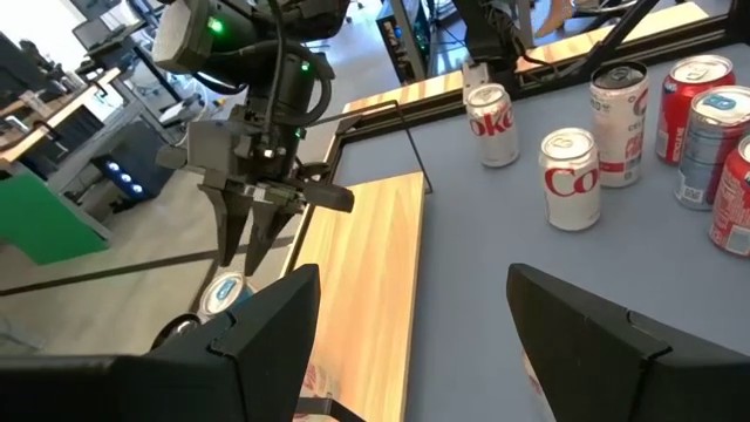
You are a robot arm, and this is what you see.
To make the Diet Coke can at 568,162's bounding box enclose the slim can at 720,111 as well, do you extend it on the left or right side?
1) left
2) right
2) right
Seen from the camera, in which direction would pushing the Diet Coke can at 568,162 sideways first bring it nearer to the red can at 704,72: right or left?
1) left
2) right
2) right
Suppose you tipped the photo onto its side so its top edge faced right. Which of the Diet Coke can at 568,162 or the red can at 704,72 would sit nearer the right edge?
1) the Diet Coke can
2) the red can
2) the red can
